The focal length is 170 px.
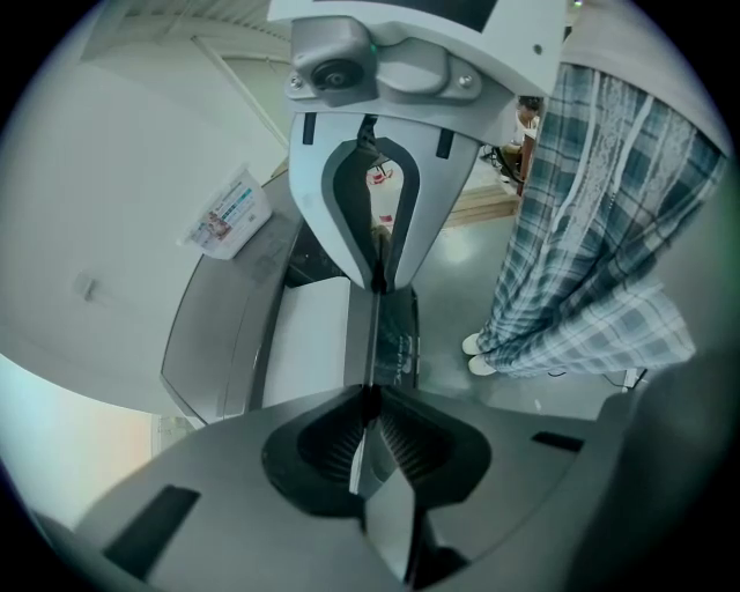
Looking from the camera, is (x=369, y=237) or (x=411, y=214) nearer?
(x=411, y=214)

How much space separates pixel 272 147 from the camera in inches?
47.18

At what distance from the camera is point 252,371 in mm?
136

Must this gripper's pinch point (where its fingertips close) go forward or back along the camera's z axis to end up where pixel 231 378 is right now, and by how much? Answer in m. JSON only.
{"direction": "forward", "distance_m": 0.034}

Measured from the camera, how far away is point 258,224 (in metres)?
0.251

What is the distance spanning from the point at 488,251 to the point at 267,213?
4.079ft

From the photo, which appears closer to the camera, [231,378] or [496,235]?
[231,378]

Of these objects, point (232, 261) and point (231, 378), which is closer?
point (231, 378)

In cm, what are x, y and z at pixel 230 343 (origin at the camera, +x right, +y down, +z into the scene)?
(-15.6, 5.1, 16.4)

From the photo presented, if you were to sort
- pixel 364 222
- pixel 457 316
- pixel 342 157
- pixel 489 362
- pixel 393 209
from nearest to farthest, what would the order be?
1. pixel 342 157
2. pixel 364 222
3. pixel 489 362
4. pixel 457 316
5. pixel 393 209

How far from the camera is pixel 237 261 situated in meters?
0.242

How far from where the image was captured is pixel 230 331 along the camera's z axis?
0.570 feet

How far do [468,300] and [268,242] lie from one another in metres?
1.031

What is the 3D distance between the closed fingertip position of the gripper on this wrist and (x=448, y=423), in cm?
5.7

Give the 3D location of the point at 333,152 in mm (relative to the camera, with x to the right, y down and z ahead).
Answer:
(-17, -72, 69)

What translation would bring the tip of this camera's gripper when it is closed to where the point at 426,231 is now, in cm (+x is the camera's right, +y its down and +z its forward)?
(2.4, -9.1, -2.0)

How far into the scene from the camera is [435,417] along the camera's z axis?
6.4 cm

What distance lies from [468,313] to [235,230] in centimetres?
105.9

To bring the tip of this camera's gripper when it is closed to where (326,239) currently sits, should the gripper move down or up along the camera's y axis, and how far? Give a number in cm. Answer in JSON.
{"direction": "up", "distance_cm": 9.1}

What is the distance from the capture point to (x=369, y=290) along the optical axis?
131 mm

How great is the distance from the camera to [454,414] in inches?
2.49

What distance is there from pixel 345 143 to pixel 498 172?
6.553ft

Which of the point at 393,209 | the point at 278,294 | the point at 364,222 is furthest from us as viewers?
the point at 393,209

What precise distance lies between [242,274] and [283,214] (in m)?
0.113

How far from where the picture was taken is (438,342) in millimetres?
913

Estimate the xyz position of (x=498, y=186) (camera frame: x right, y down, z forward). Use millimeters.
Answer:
(1110, -956, 1121)

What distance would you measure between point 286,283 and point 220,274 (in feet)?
0.605
